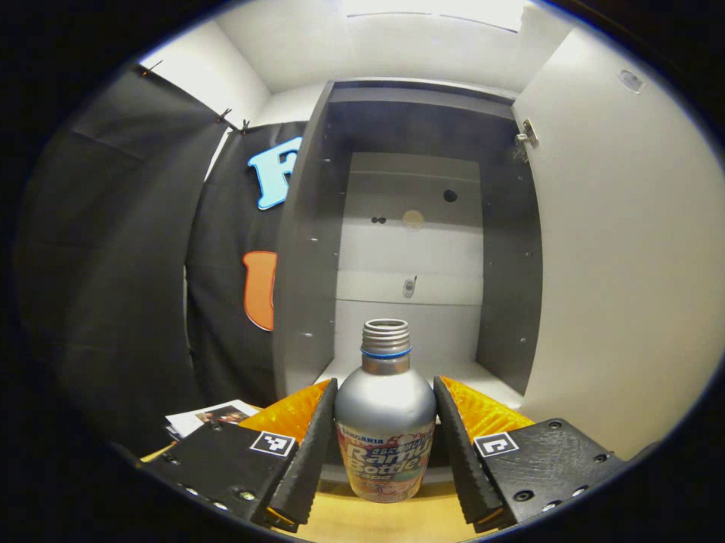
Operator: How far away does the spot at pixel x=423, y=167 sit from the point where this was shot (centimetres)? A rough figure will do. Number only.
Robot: 58
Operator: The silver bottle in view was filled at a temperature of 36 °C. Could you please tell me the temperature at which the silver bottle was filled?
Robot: 36 °C
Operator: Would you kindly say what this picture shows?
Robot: A gripper's two jaws are on either side of an uncapped silver bottle in front of an open, empty-looking grey cabinet.
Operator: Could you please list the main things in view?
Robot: Metal bottle, gripper jaws, open cabinet, black cloth, colourful letters, papers
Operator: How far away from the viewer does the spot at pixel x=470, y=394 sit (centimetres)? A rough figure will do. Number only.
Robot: 10
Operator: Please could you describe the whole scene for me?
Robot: A silver metal bottle without a cap is between two black and orange gripper jaws, above a light wooden surface. Behind it stands a tall grey cabinet with its white door open to the right. On the left, black cloth hangs with a blue letter F and an orange letter shape on it, and some printed papers lie below.
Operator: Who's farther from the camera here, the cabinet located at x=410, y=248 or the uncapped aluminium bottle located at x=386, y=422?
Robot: cabinet
